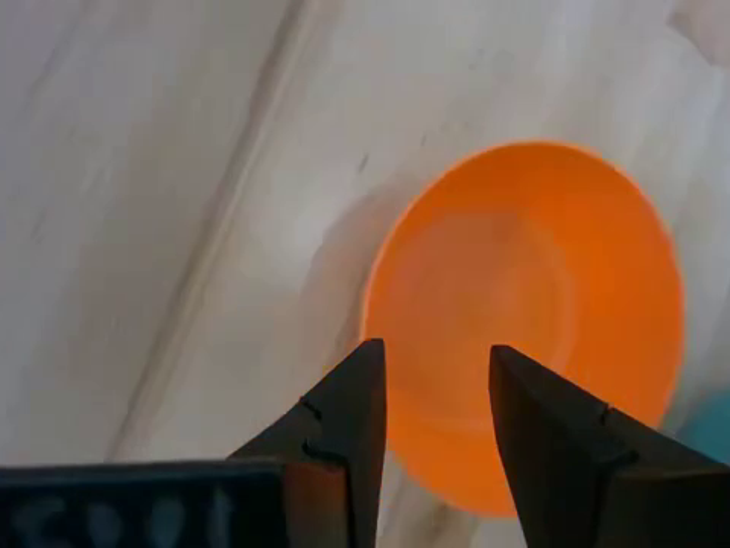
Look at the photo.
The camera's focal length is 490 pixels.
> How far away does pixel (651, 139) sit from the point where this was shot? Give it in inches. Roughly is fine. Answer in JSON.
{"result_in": 9}
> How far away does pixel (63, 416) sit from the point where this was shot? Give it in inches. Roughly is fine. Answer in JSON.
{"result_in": 6}
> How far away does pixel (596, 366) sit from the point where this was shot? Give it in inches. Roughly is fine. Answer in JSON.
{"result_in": 7}
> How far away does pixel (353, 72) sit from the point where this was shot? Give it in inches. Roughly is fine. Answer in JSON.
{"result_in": 7}
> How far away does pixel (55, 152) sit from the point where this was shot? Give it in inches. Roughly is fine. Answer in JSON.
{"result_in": 6}
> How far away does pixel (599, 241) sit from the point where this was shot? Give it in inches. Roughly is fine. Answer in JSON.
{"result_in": 7}
